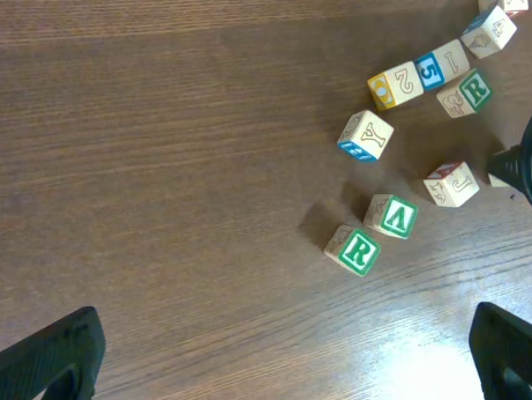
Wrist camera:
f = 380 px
Operator: How far in front of the end effector tip, along its axis, is the block near [353, 250] (centimetres)?
Robot: 18.3
Operator: How far do the fingertips need to slide left or right to match up with the block near [353, 250] (centimetres)?
Robot: 5.3 right
